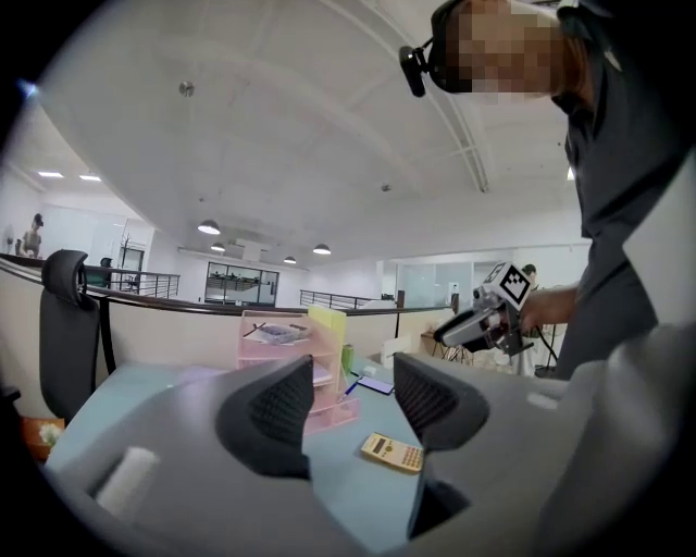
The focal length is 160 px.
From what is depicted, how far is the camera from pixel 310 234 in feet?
19.71

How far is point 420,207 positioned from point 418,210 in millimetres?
97

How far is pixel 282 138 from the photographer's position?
220.4 centimetres

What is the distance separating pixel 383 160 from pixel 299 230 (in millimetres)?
3945

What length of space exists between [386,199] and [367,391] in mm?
4255

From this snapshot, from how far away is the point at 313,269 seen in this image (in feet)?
20.93

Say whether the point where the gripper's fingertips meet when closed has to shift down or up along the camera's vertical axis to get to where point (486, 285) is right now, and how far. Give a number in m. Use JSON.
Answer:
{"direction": "up", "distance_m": 0.039}

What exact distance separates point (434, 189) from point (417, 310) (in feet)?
10.07

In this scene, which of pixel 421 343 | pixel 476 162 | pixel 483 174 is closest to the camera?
pixel 421 343

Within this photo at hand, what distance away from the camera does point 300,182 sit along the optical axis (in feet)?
11.06

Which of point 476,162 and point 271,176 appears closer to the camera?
point 476,162

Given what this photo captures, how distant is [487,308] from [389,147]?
317.1 centimetres

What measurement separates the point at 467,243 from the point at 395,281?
3.06m

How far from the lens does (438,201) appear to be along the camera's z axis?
336.7 cm

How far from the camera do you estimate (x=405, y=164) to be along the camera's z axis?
2.66m

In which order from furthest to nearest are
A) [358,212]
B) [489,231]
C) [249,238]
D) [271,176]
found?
[249,238] > [358,212] > [271,176] > [489,231]

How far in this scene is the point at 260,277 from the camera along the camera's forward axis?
565.2 centimetres

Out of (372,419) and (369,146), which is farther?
(369,146)

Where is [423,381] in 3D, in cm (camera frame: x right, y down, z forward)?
(3.3, 4.7, 6.4)

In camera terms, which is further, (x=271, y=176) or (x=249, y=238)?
(x=249, y=238)

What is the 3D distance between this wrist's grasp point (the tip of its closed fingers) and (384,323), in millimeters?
1244

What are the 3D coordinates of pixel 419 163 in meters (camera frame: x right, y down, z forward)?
(1.286, -2.170, 2.600)

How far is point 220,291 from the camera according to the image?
5.29 meters

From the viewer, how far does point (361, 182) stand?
11.041 feet

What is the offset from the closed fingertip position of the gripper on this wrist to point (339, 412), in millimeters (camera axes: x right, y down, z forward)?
(-41, 345, 294)

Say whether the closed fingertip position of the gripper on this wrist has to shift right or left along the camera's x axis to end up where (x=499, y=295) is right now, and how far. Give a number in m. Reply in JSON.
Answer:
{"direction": "right", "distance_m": 0.252}

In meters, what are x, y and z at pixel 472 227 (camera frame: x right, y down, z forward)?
(2.542, -1.058, 2.901)
